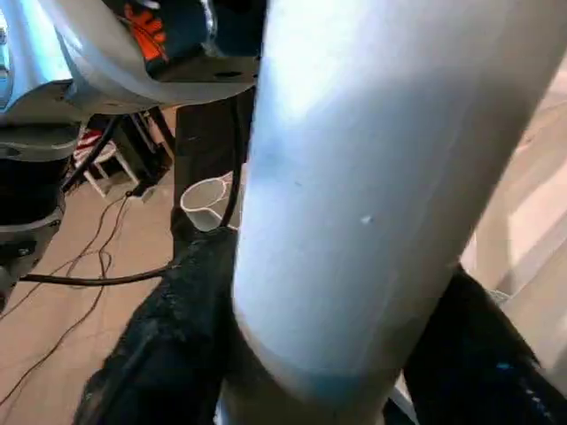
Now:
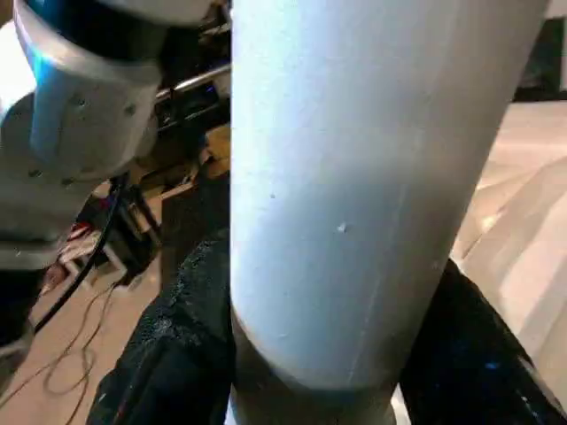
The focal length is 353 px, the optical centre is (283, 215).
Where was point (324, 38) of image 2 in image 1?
out of view
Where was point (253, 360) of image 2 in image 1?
on the gripper
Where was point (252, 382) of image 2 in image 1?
on the gripper
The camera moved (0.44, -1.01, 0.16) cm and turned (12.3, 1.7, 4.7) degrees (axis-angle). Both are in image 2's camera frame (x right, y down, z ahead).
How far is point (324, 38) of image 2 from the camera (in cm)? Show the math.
Match in image 1: out of view, so can't triangulate
Depth by eye ~ 4.3 cm
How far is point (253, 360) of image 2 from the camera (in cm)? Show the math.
Match in image 1: it moves with the camera, so can't triangulate
Depth by eye ~ 7.2 cm
